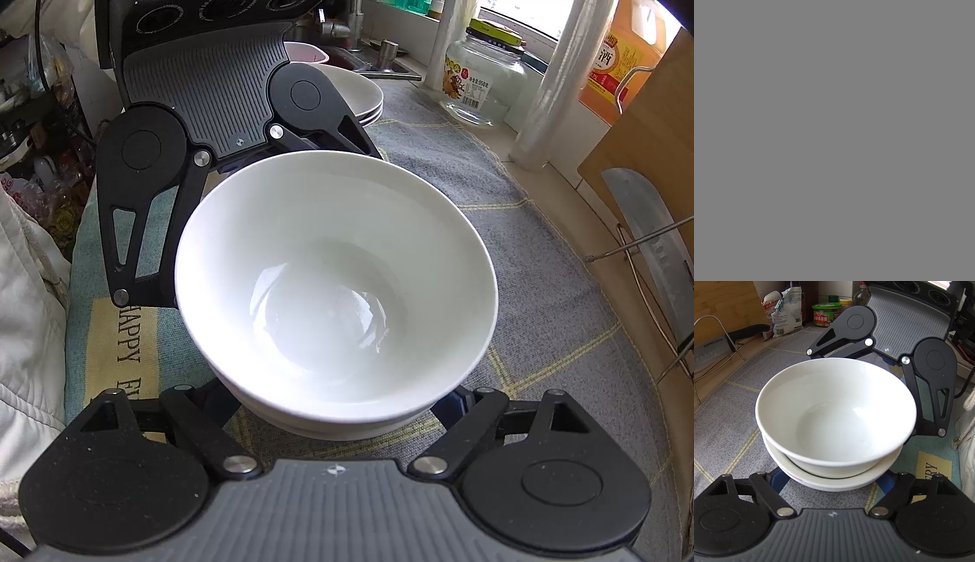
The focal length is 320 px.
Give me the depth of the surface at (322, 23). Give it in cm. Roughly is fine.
Approximately 47 cm.
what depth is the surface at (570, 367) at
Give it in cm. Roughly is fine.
Depth: 18 cm.
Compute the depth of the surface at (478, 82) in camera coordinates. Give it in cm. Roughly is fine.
30 cm or so.
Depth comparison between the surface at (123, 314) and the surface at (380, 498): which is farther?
The surface at (123, 314).
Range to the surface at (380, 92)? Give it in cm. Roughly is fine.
Looks like 27 cm.
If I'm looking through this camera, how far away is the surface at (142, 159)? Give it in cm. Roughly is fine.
11 cm, roughly.
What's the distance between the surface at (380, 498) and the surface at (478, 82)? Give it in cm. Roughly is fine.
Approximately 43 cm.
